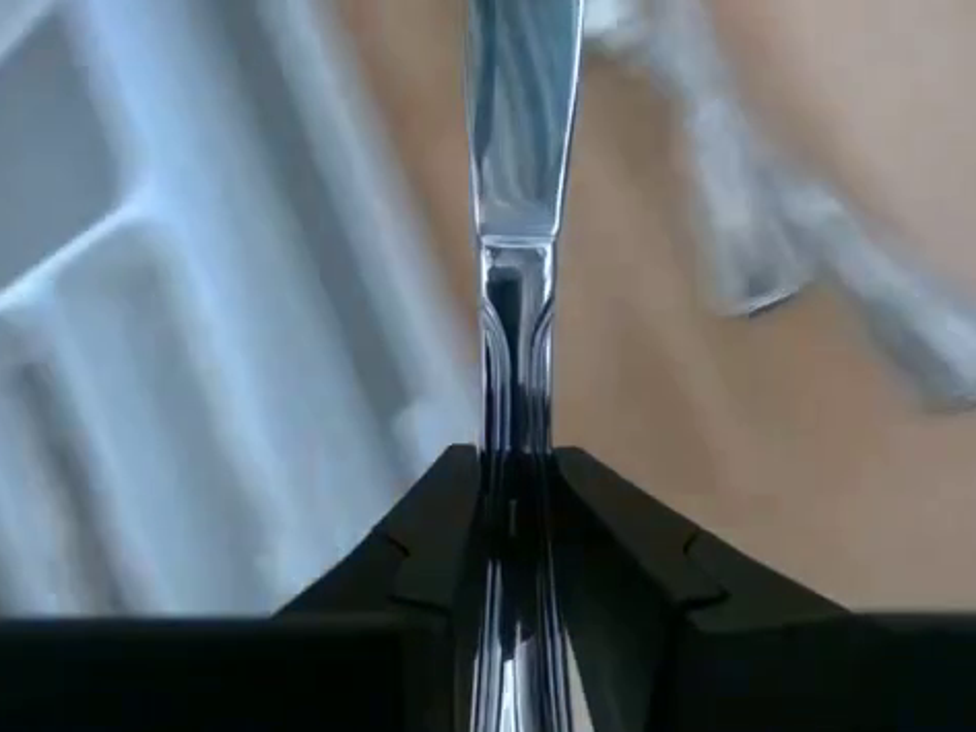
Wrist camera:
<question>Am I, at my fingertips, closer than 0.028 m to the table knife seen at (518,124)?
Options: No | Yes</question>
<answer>No</answer>
